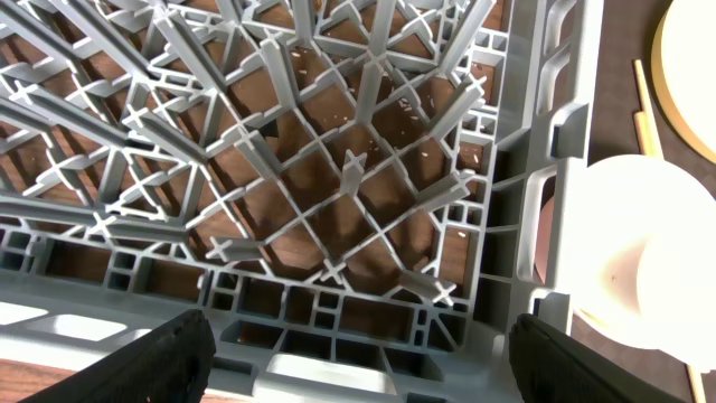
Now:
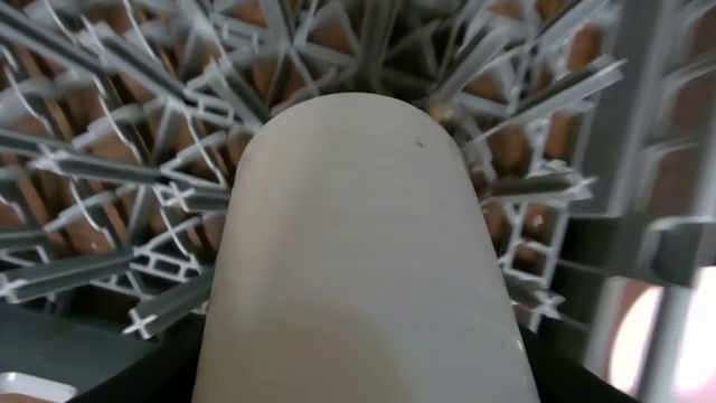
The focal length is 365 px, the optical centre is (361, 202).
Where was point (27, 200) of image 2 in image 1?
[8, 175]
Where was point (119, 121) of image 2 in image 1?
[91, 94]
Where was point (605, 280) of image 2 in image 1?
[526, 183]
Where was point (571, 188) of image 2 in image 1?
[468, 86]
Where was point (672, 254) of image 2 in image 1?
[567, 138]
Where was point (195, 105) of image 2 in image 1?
[157, 77]
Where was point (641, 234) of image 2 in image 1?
[547, 132]
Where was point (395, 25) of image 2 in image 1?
[328, 0]
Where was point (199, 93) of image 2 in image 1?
[161, 68]
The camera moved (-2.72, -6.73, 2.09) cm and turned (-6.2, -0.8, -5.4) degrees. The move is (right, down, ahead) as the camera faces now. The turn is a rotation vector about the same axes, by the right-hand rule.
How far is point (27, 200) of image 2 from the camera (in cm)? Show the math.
Same point in image 1: (8, 175)
Lens distortion: small
With the camera's turn undone = (8, 175) rotated by (6.2, 0.8, 5.4) degrees = (17, 102)
Disparity in y = 102 - 200 = -98 px
Pixels from centre = 102 - 202 = -100 px
Depth = (focal length * move down - pixels from centre * move ahead) / disparity = (365 * (-6.73) - (-100) * 2.09) / (-98) = (-2456.45 - (-209)) / (-98) = -2247.45 / (-98) = 22.9 cm
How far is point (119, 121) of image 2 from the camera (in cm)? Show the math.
Same point in image 1: (91, 94)
Lens distortion: small
With the camera's turn undone = (91, 94) rotated by (6.2, 0.8, 5.4) degrees = (101, 25)
Disparity in y = 25 - 121 = -96 px
Pixels from centre = 25 - 202 = -177 px
Depth = (focal length * move down - pixels from centre * move ahead) / disparity = (365 * (-6.73) - (-177) * 2.09) / (-96) = (-2456.45 - (-369.93)) / (-96) = -2086.52 / (-96) = 21.7 cm
